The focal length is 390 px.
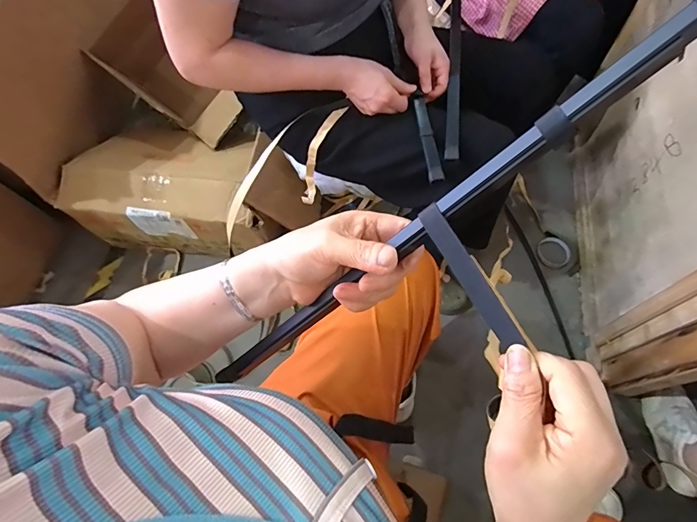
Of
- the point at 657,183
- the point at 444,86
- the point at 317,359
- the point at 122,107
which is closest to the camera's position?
the point at 317,359

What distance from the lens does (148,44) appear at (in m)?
1.092

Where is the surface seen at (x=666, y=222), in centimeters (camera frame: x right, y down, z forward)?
(58.3, -7.2, 67.3)

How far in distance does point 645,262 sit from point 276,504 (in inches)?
32.12

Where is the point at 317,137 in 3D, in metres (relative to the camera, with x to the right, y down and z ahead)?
(-0.050, -0.212, 0.670)

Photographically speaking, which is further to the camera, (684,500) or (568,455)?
(684,500)

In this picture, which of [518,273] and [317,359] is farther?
[518,273]

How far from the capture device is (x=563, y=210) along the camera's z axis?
100.8 centimetres

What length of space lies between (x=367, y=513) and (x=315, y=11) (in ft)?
2.012

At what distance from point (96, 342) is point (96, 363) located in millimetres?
16

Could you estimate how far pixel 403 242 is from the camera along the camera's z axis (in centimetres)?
26.6

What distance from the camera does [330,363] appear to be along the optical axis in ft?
1.660

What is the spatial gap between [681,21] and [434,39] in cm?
52.2

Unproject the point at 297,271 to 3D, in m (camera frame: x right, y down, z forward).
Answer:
(-0.035, 0.007, 0.285)

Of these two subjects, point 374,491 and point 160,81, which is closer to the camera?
point 374,491

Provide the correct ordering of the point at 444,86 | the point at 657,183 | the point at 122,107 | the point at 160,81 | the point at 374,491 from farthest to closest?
the point at 160,81
the point at 122,107
the point at 657,183
the point at 444,86
the point at 374,491

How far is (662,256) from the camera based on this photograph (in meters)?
0.673

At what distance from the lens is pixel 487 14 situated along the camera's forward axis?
2.861 ft

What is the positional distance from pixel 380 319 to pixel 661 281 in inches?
21.52

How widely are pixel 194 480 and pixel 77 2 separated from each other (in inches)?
38.83

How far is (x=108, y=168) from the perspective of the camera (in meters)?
0.934

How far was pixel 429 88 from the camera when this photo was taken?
2.051 ft

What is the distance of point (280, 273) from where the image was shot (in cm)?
29.6
